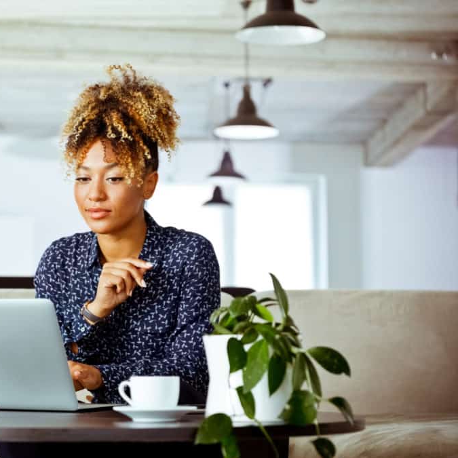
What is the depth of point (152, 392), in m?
2.021
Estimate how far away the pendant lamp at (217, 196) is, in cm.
1166.9
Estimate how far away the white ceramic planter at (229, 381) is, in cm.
195.7
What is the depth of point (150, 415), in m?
1.994
